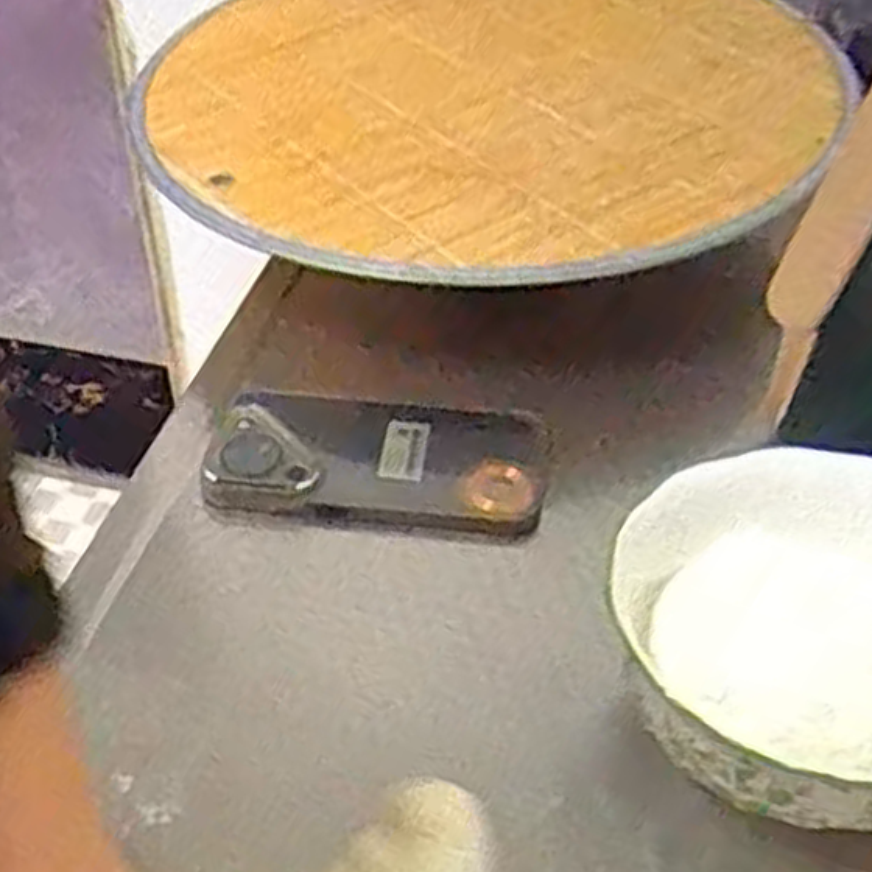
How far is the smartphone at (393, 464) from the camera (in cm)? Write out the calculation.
Edges: (205, 451), (548, 482)
Physical size parallel to the image plane ≈ 16.9 cm
Size in pixels = sqrt((548 - 205)^2 + (482 - 451)^2) = 344 px
Focal length ≈ 1150 px
Depth = focal length * physical size / size in pixels = 1150 * 16.9 / 344 = 56.5 cm
